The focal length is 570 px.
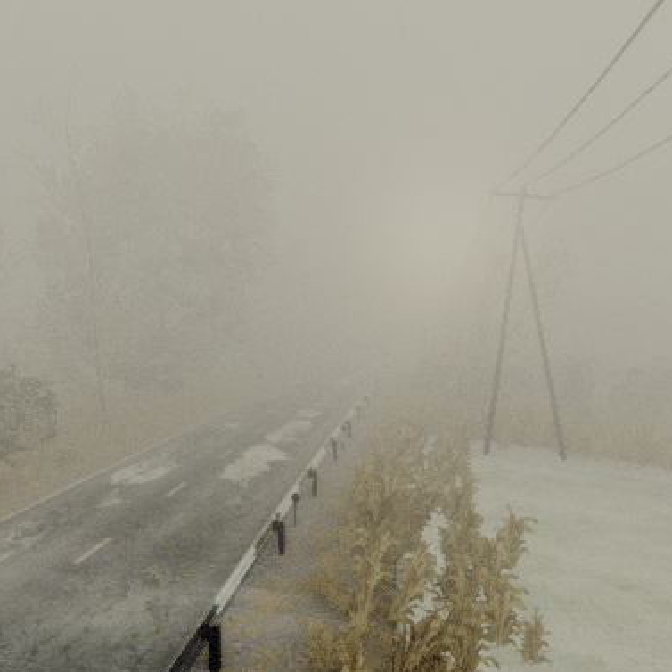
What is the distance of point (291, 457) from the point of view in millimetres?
23696

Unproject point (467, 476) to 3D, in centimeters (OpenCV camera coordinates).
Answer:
(476, 514, 1969)

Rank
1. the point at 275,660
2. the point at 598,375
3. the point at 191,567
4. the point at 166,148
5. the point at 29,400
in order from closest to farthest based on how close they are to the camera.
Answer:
1. the point at 275,660
2. the point at 191,567
3. the point at 29,400
4. the point at 166,148
5. the point at 598,375

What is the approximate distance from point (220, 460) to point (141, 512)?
20.5ft

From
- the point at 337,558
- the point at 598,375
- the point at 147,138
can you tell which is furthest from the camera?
the point at 598,375

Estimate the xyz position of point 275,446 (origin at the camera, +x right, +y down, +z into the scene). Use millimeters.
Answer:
(-2679, 5115, 25420)

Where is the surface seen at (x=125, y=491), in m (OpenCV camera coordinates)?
(-6.76, 5.14, 18.46)

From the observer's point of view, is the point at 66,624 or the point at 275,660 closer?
the point at 275,660

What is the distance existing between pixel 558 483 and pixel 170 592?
17.1 metres

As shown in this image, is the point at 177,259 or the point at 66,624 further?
the point at 177,259

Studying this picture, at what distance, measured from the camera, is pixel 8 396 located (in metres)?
24.9

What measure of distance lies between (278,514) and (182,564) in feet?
9.18

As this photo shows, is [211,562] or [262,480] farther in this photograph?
[262,480]

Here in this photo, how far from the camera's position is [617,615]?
40.2ft

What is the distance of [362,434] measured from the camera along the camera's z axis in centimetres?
3010

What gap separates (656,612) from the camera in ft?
40.7

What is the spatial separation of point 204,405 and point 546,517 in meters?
24.5
